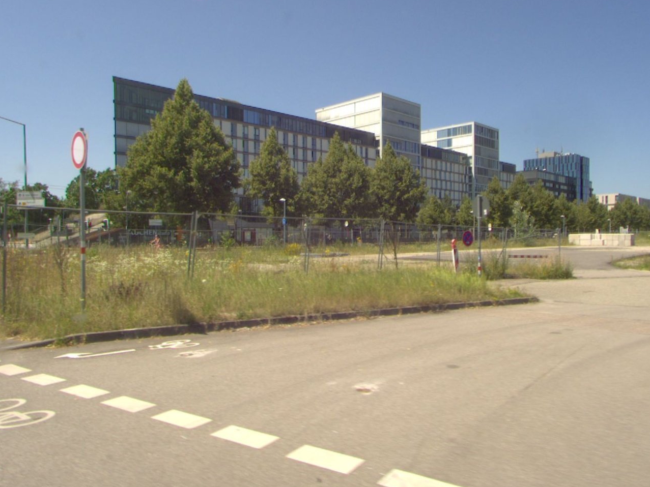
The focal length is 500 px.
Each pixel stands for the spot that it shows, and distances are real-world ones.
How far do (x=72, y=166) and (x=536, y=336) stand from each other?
26.8 ft

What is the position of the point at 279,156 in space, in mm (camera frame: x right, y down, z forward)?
(-4724, -8745, 52280)

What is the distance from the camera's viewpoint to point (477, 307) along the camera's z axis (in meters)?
11.9

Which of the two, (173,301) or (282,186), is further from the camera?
(282,186)

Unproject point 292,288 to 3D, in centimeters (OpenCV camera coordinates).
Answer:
(-64, 86, 998)

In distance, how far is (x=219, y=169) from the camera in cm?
4252

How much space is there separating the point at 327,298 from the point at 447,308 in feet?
10.4

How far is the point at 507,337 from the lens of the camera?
8.25 m

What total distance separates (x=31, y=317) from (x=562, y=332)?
28.9ft

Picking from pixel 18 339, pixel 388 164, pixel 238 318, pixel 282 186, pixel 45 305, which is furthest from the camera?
pixel 388 164

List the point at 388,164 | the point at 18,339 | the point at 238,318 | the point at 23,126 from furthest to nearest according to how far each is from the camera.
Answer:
the point at 388,164 → the point at 23,126 → the point at 238,318 → the point at 18,339

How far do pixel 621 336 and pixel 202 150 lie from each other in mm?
38062

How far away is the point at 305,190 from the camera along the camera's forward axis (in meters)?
58.5

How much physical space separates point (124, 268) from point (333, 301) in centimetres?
532

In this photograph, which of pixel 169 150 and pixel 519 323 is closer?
pixel 519 323

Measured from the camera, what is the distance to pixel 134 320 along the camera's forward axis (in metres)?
8.26

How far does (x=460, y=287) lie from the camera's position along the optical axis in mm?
12478

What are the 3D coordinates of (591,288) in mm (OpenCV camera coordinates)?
(8790, 1431, 16378)

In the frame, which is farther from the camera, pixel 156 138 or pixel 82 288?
pixel 156 138

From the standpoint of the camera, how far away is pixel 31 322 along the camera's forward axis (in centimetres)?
766

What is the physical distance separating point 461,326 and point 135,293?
19.4 ft

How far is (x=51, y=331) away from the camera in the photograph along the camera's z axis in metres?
7.60

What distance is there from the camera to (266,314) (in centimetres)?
935
